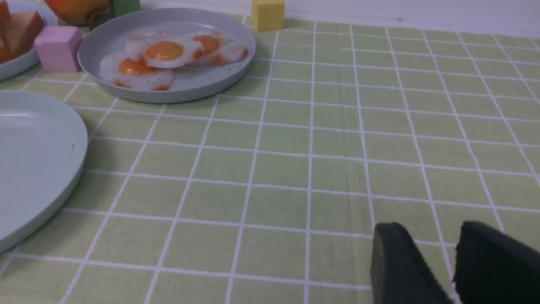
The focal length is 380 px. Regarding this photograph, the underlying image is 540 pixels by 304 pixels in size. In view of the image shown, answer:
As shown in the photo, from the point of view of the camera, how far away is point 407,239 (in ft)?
0.32

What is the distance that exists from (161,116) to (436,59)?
0.33m

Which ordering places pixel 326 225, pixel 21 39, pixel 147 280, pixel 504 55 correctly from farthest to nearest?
pixel 504 55, pixel 21 39, pixel 326 225, pixel 147 280

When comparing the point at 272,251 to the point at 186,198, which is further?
the point at 186,198

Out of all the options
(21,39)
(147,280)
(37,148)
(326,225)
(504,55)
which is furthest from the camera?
(504,55)

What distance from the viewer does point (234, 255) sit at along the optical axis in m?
0.26

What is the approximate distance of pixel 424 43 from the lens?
0.49 metres

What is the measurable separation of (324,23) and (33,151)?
38.0 centimetres

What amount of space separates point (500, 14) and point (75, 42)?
0.53 meters

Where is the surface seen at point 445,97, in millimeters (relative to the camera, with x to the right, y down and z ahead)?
(176, -65, 406)

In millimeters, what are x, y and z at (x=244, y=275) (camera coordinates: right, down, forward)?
(-22, 75, 248)

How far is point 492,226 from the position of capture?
0.937ft

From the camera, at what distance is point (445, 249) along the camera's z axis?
0.27m

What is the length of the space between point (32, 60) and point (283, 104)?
26.5 cm

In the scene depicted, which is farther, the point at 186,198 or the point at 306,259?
the point at 186,198

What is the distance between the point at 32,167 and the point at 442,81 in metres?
0.41

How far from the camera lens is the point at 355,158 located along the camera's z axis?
0.33 meters

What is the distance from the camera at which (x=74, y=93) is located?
0.38 m

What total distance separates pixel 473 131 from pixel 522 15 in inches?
10.45

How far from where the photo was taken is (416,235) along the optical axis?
277 mm

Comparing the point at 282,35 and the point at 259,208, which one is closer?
the point at 259,208

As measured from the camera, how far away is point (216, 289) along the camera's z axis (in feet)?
0.79

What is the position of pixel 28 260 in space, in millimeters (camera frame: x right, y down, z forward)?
(-161, 66, 247)
